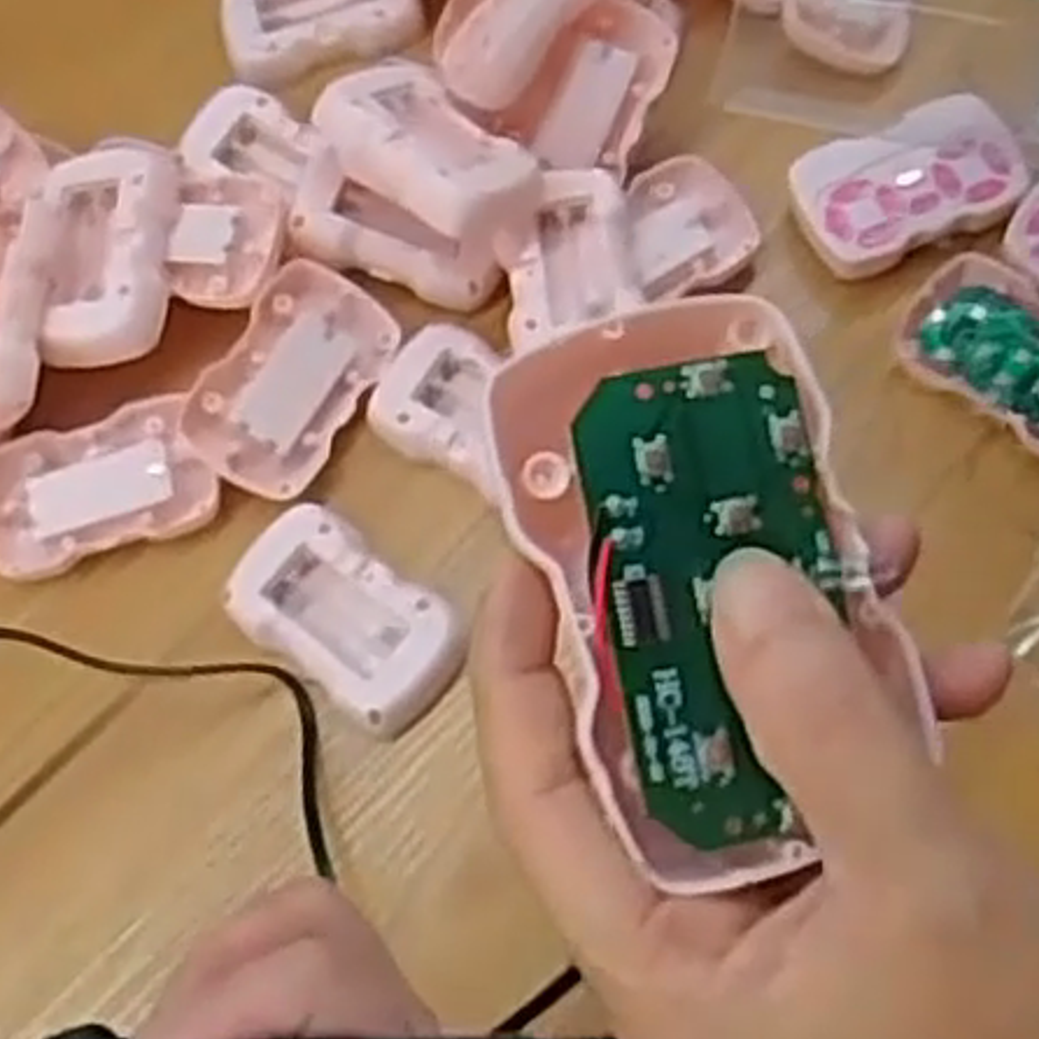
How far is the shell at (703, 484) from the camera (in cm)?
25.0
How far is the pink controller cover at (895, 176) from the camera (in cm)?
61.0
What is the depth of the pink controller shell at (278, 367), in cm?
58.6
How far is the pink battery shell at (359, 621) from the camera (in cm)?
55.4
